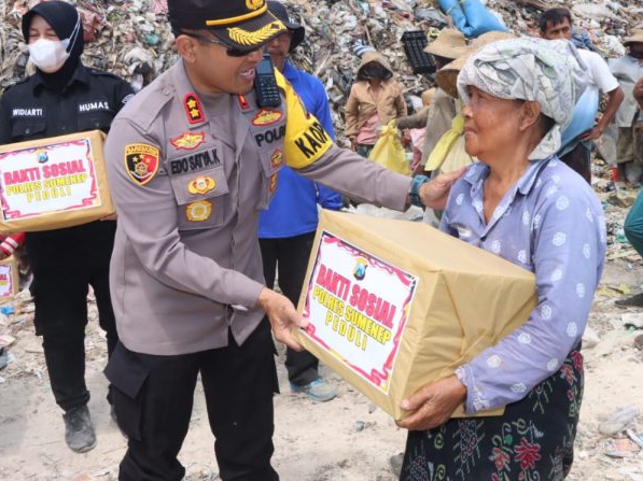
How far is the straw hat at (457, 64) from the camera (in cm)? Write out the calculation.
Opposite edges: (498, 31), (443, 91)
True size ≈ 34.4 cm
Apparent size = √((498 - 443)² + (91 - 31)²) = 81 px
Focal length ≈ 670 px
Distance = focal length · true size / apparent size = 670 · 34.4 / 81 = 284.5 cm
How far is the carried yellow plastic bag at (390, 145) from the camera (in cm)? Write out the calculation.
Opposite edges: (370, 152), (411, 172)
True size ≈ 31.3 cm
Apparent size = √((411 - 370)² + (172 - 152)²) = 46 px
Distance = focal length · true size / apparent size = 670 · 31.3 / 46 = 455.9 cm
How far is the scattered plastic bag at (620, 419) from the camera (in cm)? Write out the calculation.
Opposite edges: (598, 431), (638, 410)
True size ≈ 23.1 cm
Apparent size = √((638 - 598)² + (431 - 410)²) = 45 px
Distance = focal length · true size / apparent size = 670 · 23.1 / 45 = 343.9 cm
